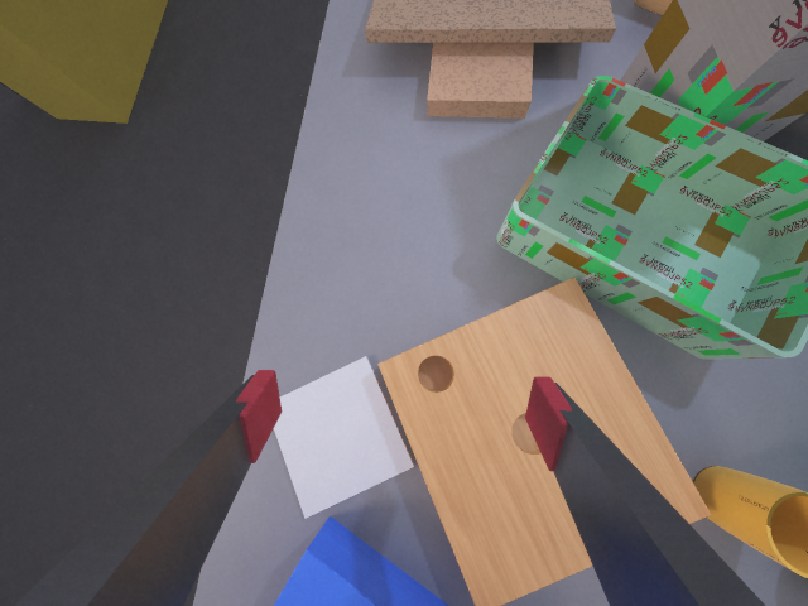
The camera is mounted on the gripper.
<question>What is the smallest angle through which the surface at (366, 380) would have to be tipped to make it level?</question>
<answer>Around 1°</answer>
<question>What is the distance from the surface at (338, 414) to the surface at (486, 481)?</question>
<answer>Around 101 millimeters</answer>
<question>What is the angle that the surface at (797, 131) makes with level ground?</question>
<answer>Around 90°</answer>
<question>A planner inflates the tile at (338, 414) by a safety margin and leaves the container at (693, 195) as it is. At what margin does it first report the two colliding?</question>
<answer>Around 125 millimeters</answer>
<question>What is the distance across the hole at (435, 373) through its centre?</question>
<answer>Around 22 millimeters</answer>
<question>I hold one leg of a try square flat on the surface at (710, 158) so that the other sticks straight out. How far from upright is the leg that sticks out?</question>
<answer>Around 90°</answer>
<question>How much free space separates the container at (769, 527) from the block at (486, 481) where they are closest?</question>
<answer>Around 5 millimeters</answer>
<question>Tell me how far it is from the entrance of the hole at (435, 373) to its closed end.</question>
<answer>Around 18 millimeters</answer>
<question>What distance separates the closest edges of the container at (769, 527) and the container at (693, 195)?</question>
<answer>Around 62 millimeters</answer>
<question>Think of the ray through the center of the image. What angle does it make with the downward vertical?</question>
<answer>Around 12°</answer>
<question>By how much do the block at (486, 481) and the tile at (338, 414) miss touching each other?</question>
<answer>Around 6 millimeters</answer>
